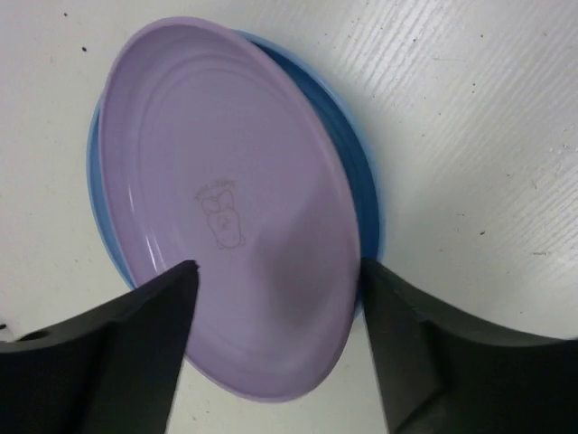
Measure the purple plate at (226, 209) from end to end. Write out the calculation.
Actual size ≈ 19.3 cm
Opposite edges: (152, 23), (309, 391)
Apparent size = √((309 − 152)² + (391 − 23)²) = 400 px
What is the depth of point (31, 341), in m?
0.07
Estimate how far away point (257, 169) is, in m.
0.19
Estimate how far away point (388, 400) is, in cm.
10.8
